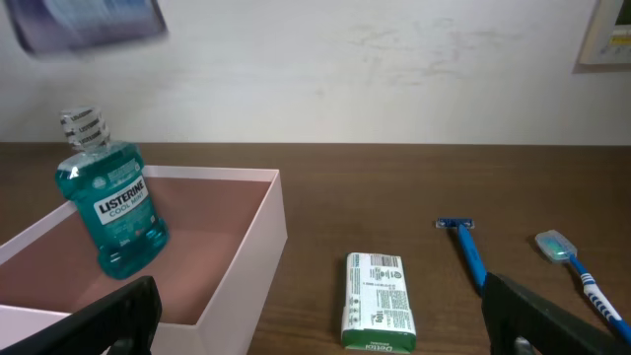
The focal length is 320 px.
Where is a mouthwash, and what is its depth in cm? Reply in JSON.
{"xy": [100, 178], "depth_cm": 28.4}
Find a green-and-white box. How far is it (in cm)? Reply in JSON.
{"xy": [378, 319], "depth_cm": 24.7}
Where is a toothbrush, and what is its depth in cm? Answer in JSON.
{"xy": [557, 248], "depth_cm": 32.5}
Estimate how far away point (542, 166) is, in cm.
51.0
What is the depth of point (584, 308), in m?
0.280
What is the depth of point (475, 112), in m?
0.570
